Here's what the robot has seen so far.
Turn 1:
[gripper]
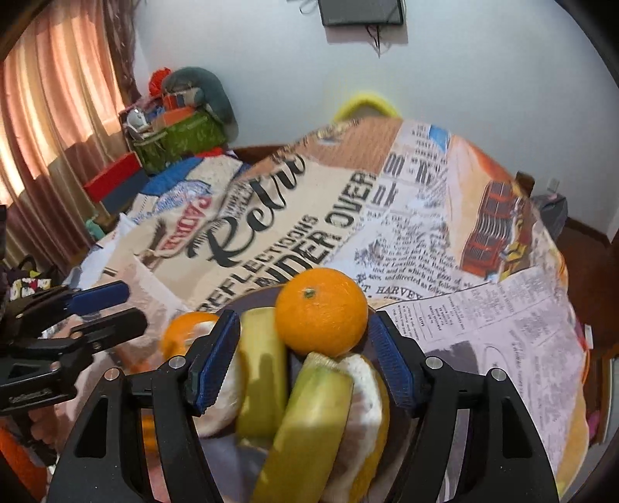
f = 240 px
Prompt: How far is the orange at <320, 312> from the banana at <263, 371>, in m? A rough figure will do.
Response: 0.06

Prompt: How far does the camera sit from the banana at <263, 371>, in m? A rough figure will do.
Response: 0.15

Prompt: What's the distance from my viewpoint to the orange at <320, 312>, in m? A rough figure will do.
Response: 0.15

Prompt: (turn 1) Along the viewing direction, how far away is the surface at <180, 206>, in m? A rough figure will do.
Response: 0.36

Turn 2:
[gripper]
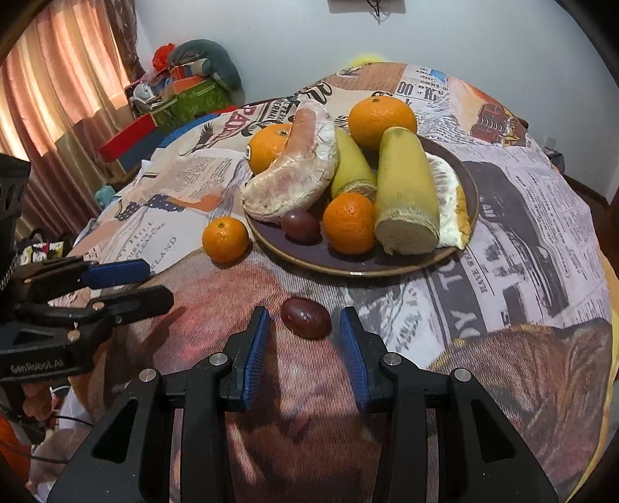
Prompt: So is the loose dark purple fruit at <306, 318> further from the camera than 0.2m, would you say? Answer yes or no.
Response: No

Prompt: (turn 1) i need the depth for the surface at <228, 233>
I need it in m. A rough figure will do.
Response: 0.33

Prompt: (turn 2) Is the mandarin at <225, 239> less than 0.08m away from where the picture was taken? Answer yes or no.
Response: No

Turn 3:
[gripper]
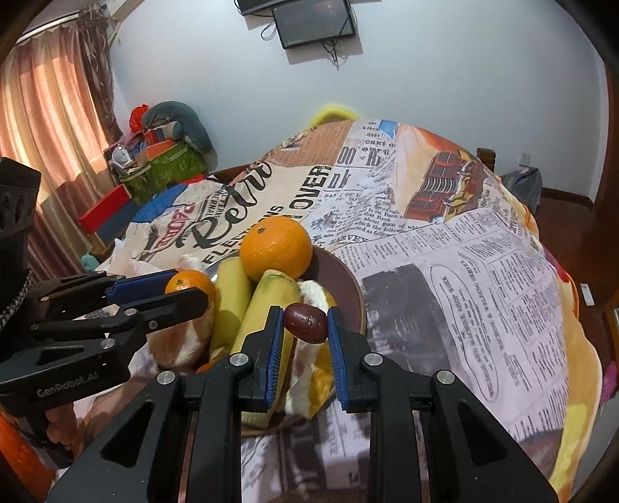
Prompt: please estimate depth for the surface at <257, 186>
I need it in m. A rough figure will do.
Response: 0.46

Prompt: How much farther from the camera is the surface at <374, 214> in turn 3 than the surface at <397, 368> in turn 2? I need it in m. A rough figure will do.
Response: 0.22

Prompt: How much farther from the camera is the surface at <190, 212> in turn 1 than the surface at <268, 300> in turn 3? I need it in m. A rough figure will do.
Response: 0.19

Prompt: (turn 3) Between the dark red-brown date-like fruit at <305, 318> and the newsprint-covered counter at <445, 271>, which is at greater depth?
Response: newsprint-covered counter

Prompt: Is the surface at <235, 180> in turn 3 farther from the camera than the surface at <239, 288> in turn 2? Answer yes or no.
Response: Yes

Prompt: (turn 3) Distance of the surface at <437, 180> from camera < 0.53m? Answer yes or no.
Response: Yes

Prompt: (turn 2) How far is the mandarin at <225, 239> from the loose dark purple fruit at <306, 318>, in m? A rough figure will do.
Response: 0.08

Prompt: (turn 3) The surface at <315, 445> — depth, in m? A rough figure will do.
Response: 0.12

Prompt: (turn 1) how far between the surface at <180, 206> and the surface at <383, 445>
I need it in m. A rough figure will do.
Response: 0.41

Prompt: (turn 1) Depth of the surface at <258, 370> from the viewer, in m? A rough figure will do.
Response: 0.15

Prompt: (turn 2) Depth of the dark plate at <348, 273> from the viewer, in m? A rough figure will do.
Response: 0.13

